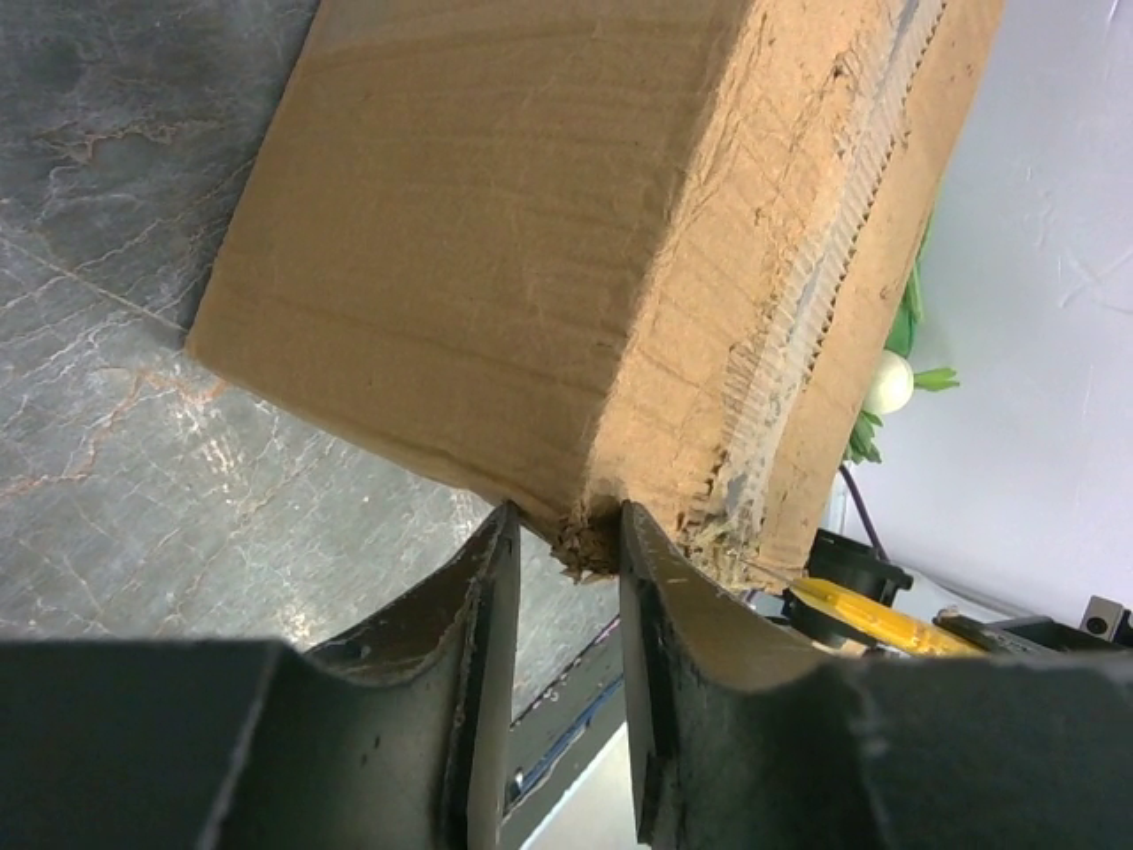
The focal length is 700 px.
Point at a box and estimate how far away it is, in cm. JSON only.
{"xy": [572, 255], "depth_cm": 14.7}
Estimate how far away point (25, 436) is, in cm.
20.7
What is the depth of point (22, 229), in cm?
19.3
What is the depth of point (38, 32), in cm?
18.5
